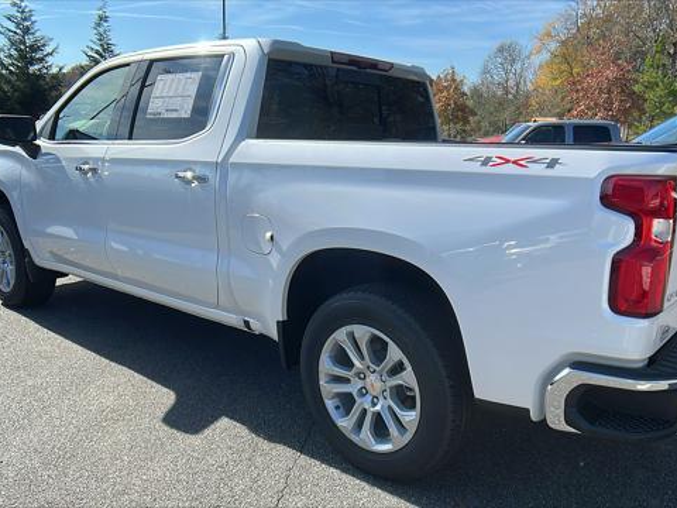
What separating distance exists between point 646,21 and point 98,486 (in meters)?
51.4

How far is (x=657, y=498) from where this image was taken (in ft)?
8.43

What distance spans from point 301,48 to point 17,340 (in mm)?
2968

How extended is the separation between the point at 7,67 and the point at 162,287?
39.2 metres

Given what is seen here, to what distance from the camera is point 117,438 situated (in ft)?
10.4

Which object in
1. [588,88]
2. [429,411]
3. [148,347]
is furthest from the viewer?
[588,88]

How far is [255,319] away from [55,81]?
39950 mm

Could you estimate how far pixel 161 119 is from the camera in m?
3.61

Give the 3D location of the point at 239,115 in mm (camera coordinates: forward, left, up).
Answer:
(3129, 500, 702)

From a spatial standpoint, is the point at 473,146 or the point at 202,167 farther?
the point at 202,167

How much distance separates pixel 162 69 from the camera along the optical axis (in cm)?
371

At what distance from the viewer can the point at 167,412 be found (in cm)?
343

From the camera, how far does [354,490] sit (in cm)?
270

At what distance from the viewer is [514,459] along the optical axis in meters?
2.89

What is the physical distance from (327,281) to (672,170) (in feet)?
5.53

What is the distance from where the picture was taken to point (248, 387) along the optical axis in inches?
148

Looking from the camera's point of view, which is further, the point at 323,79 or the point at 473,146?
the point at 323,79

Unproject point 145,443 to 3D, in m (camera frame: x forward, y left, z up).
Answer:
(3.11, 0.96, -0.94)

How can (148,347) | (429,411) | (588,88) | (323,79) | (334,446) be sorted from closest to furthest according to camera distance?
1. (429,411)
2. (334,446)
3. (323,79)
4. (148,347)
5. (588,88)

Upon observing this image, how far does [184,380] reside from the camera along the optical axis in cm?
385

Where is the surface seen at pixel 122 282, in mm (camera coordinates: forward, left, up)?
(3995, 1380, -185)

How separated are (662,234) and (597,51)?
4491 cm

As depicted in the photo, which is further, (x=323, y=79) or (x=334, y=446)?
(x=323, y=79)
